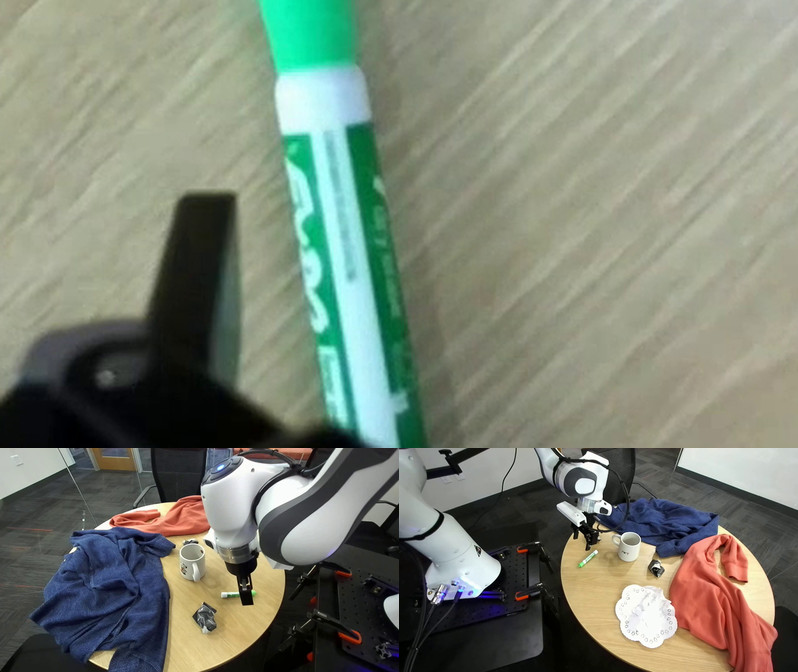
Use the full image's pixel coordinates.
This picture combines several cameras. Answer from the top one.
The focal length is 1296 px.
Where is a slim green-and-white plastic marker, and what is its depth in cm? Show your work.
Pixel: (346, 215)
Edges: (292, 205), (382, 190)
Span in pixels = √((382 - 292)² + (205 - 190)²) = 91 px
True span ≈ 1.6 cm
Depth = focal length × true span / span in pixels = 1296 × 1.6 / 91 = 22.8 cm
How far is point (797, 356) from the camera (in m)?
0.244
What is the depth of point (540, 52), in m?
0.239
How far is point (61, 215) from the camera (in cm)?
23.7
